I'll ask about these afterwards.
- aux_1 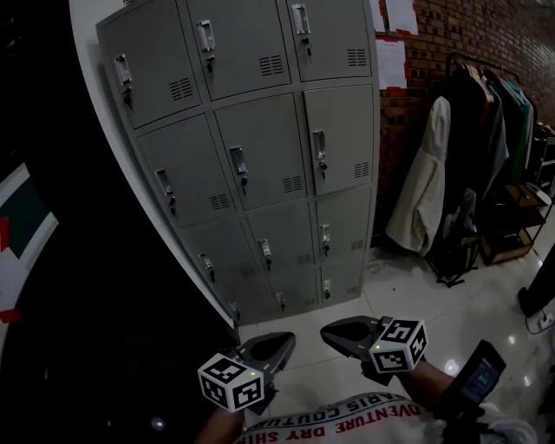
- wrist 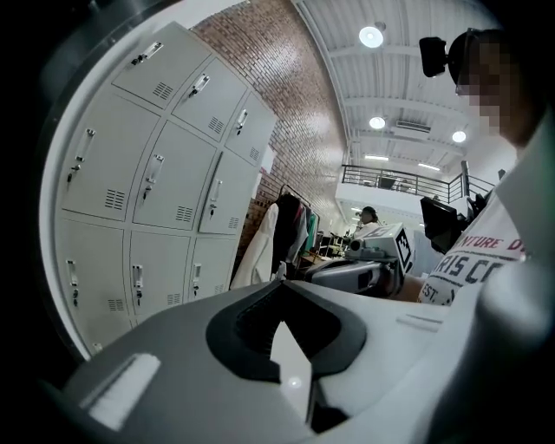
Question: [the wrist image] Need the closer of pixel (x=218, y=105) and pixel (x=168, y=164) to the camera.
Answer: pixel (x=168, y=164)

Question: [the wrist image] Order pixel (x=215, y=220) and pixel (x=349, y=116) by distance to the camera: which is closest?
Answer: pixel (x=215, y=220)

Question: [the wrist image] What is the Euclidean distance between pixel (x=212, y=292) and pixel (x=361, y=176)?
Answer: around 5936 mm

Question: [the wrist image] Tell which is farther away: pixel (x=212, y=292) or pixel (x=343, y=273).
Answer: pixel (x=212, y=292)

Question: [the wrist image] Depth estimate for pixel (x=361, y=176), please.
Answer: around 4657 mm

